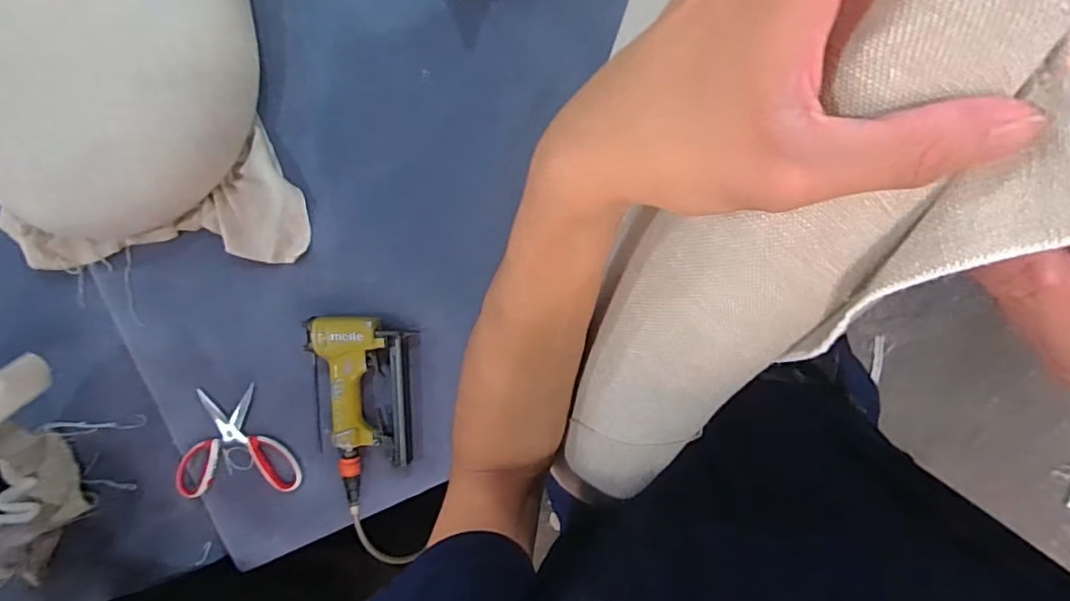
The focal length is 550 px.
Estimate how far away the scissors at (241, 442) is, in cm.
76.9
